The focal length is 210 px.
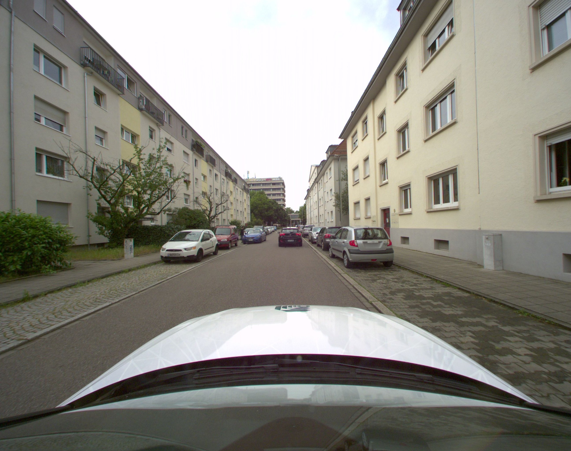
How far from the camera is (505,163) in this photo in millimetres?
5758

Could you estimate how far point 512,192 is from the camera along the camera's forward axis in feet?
18.4

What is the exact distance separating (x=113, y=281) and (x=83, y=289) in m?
0.85

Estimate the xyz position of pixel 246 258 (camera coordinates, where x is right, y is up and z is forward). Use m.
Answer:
(-2.10, -1.66, 10.35)

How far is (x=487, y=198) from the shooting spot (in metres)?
6.32

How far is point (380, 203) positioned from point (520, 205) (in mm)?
9059

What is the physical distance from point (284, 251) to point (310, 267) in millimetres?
5235

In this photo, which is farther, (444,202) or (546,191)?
(444,202)

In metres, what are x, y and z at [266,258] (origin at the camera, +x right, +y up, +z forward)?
(-1.07, -1.59, 10.12)

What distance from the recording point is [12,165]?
1030 centimetres

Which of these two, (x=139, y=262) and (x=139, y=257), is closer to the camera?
(x=139, y=262)

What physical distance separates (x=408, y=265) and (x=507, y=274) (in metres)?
2.36

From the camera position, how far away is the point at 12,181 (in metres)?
10.2

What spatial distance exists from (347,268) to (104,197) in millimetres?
14688

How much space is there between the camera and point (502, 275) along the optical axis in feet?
17.5

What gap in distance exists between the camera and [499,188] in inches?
234

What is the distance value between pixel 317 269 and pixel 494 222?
17.5 feet

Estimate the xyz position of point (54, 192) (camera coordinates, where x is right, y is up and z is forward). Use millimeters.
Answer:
(-13317, 1756, 12127)

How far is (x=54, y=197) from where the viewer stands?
12.1 meters

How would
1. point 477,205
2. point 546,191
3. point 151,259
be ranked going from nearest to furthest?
point 546,191, point 477,205, point 151,259

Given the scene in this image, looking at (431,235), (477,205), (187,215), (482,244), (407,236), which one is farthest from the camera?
(187,215)

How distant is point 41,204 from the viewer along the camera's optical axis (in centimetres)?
1164
